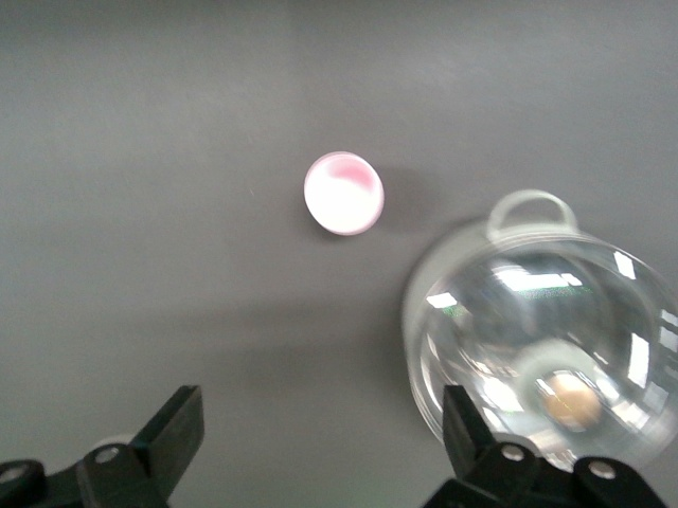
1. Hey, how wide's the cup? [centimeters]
8.5
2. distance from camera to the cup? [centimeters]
46.0
